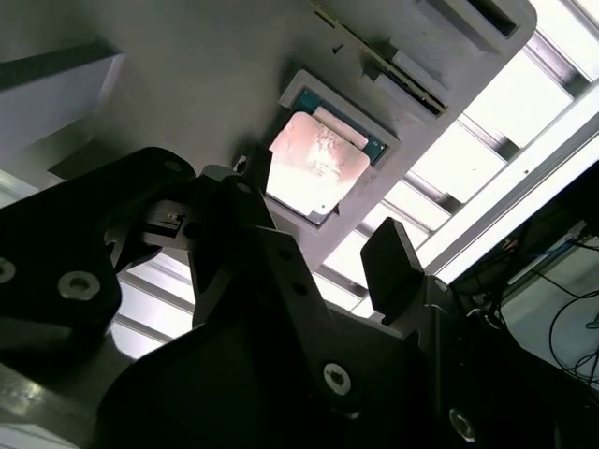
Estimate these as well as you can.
Prompt: I want the one farther from the camera, the spot at (536, 288) or the spot at (29, 50).
Response: The spot at (536, 288)

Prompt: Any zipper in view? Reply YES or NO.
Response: NO

Prompt: Do you have the cpu in sight? Reply YES or NO.
Response: YES

Prompt: The spot at (266, 112) is less than 13 centimetres from camera, true? Reply YES or NO.
Response: NO

